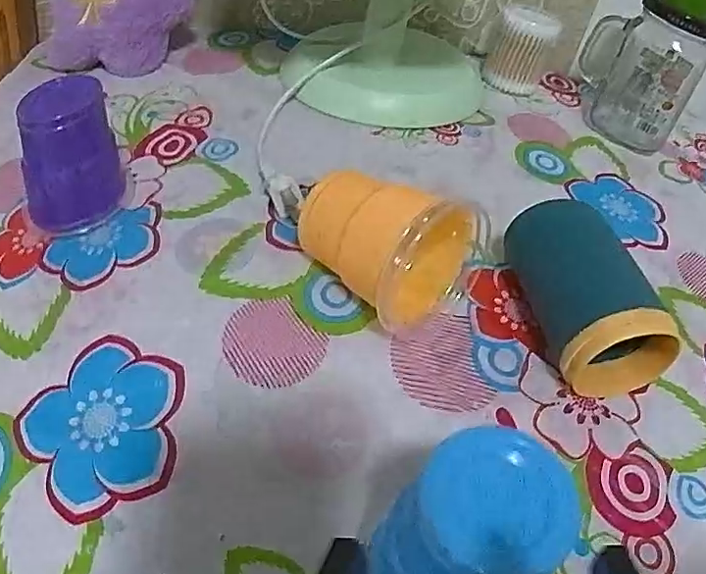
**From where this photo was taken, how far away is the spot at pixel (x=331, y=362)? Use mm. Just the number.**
298

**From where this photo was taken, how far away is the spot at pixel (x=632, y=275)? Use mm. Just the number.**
289

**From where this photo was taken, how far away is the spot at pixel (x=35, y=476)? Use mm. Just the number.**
240

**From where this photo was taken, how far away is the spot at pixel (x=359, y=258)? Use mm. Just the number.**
288

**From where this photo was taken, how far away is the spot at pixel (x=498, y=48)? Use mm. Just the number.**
516

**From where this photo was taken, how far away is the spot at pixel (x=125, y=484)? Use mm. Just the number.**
243

